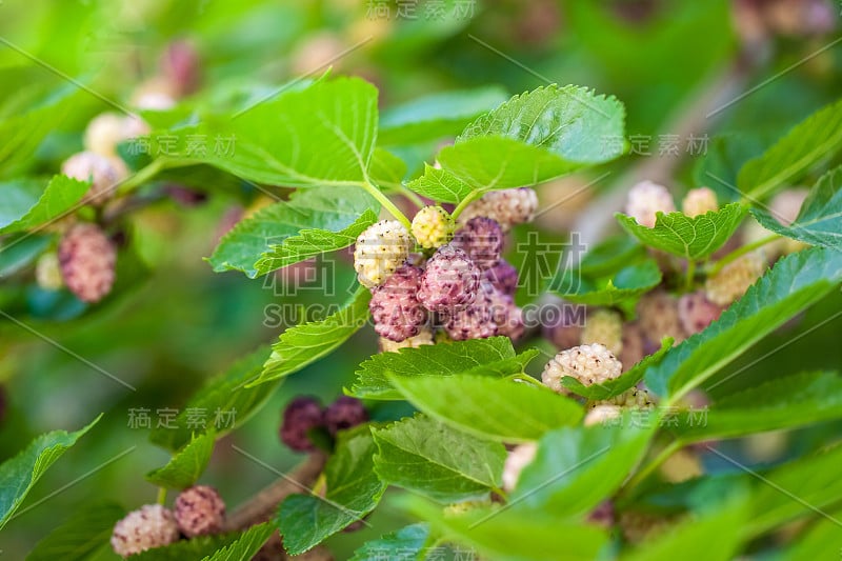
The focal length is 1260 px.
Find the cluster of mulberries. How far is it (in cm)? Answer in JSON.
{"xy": [438, 280], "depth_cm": 27.3}
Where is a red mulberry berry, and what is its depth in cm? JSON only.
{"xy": [398, 305], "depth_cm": 27.9}
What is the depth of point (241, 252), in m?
0.297
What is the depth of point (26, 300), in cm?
39.7
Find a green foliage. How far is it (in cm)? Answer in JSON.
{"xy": [489, 404], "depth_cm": 24.2}
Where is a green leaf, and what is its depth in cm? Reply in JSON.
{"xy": [300, 137], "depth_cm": 27.0}
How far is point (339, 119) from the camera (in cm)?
26.9
